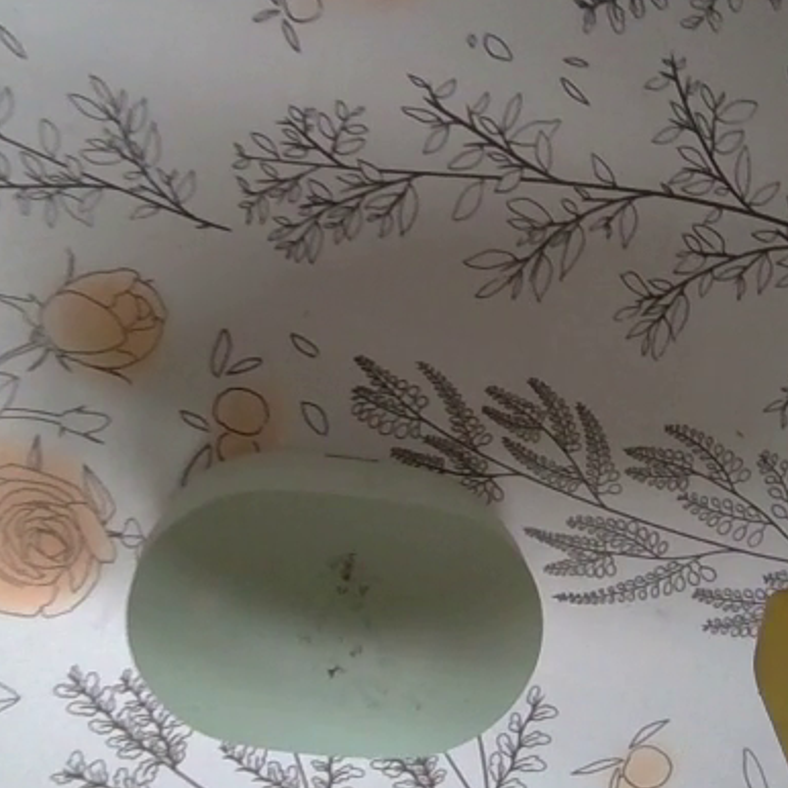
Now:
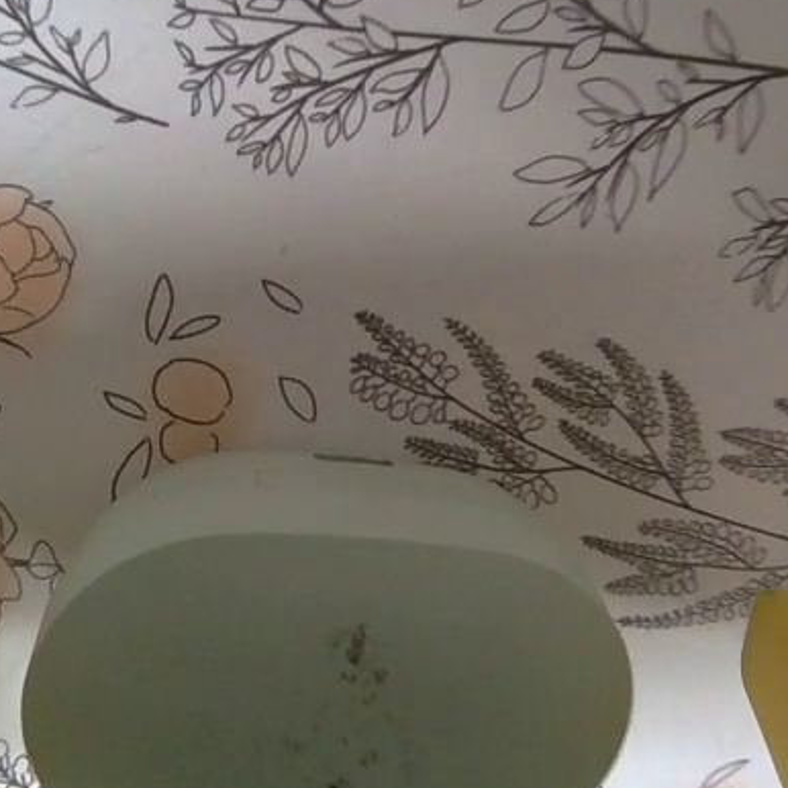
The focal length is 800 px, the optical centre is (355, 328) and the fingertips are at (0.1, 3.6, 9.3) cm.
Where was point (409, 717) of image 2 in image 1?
[387, 629]
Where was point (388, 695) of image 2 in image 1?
[370, 604]
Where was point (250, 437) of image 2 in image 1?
[280, 444]
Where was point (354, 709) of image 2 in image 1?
[345, 614]
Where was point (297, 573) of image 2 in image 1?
[310, 521]
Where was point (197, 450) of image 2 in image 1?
[243, 452]
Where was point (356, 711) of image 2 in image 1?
[347, 616]
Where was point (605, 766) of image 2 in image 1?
[526, 676]
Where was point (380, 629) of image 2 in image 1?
[364, 557]
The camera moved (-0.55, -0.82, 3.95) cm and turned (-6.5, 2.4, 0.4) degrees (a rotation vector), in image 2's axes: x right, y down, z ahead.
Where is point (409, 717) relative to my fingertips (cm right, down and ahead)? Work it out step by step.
Match in image 1: (387, 629)
Lens distortion: small
Without the rotation = (387, 629) rotated by (6.5, -2.4, -0.4) degrees = (355, 529)
Shift in y = 529 - 717 = -188 px
Pixels from centre = 529 - 328 = 201 px
Depth = (focal length * move down - pixels from centre * move ahead) / shift = (800 * (-0.82) - 201 * 3.95) / (-188) = (-656 - 793.95) / (-188) = -1449.95 / (-188) = 7.7 cm
Right of the camera = (x - centre x) * depth / focal length = (409 - 355) * 7.7 / 800 = 0.5 cm
Down from the camera = (y - centre y) * depth / focal length = (717 - 328) * 7.7 / 800 = 3.7 cm
From the fingertips = (right, down, depth) - fingertips = (0.5, 3.7, 7.7) - (0.1, 3.6, 9.3) = (0.4, 0.1, -1.6) cm
Would the fingertips close on that exact spot? yes
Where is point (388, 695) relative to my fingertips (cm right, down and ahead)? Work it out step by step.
Match in image 1: (370, 604)
Lens distortion: small
Without the rotation = (370, 604) rotated by (6.5, -2.4, -0.4) degrees = (338, 506)
Shift in y = 506 - 695 = -189 px
Pixels from centre = 506 - 328 = 178 px
Depth = (focal length * move down - pixels from centre * move ahead) / shift = (800 * (-0.82) - 178 * 3.95) / (-189) = (-656 - 703.1) / (-189) = -1359.1 / (-189) = 7.2 cm
Right of the camera = (x - centre x) * depth / focal length = (388 - 355) * 7.2 / 800 = 0.3 cm
Down from the camera = (y - centre y) * depth / focal length = (695 - 328) * 7.2 / 800 = 3.3 cm
From the fingertips = (right, down, depth) - fingertips = (0.3, 3.3, 7.2) - (0.1, 3.6, 9.3) = (0.2, -0.3, -2.1) cm
Would the fingertips close on that exact spot? maybe
